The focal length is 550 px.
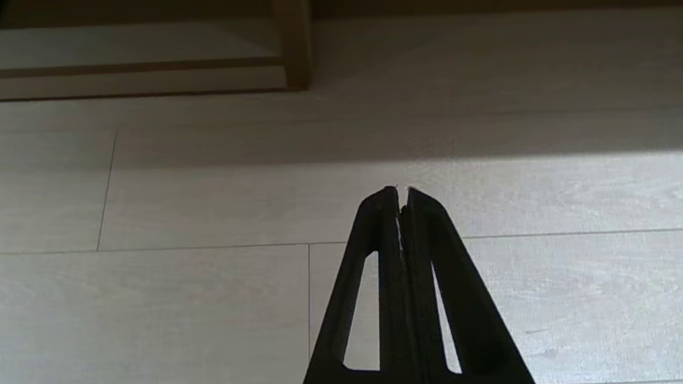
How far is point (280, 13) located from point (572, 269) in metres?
0.500

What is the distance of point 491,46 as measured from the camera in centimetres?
87.3

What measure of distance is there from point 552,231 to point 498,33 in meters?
0.339

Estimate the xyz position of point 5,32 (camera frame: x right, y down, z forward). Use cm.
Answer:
(-49.0, -23.2, 82.5)

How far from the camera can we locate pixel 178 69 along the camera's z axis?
0.798 m

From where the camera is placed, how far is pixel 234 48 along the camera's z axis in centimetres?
79.6

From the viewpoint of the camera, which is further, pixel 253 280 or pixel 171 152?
pixel 171 152

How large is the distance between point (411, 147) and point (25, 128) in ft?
1.889

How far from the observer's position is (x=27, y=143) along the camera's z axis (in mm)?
826

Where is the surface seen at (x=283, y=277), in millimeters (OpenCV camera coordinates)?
(-75, 113, 722)

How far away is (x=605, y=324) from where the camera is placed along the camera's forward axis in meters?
0.678

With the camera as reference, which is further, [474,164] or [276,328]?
[474,164]

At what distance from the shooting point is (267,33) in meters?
0.805

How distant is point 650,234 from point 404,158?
34.8 cm

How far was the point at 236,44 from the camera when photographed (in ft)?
2.620

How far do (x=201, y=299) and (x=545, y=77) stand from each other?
59.9 cm

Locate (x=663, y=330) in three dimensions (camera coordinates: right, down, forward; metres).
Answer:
(0.405, 0.174, 0.671)

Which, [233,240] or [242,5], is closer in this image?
[233,240]

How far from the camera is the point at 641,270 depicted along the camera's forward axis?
707mm

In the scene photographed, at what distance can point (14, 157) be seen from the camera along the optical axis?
0.816 metres

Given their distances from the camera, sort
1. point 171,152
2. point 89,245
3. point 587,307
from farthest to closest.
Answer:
point 171,152 > point 89,245 > point 587,307

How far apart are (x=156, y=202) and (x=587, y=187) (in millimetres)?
602

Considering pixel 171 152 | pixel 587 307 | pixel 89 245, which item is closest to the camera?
pixel 587 307
